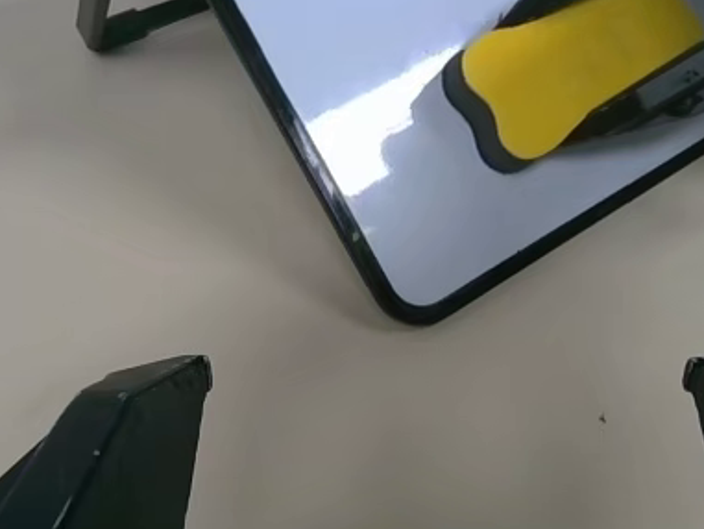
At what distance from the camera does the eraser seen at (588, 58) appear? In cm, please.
18.7 cm.
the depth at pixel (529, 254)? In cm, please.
18.3 cm.
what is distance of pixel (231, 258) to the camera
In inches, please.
7.6 in.
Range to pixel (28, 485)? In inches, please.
2.6 in.
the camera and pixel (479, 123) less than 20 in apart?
Yes.
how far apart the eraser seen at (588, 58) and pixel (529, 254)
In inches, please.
2.1 in.
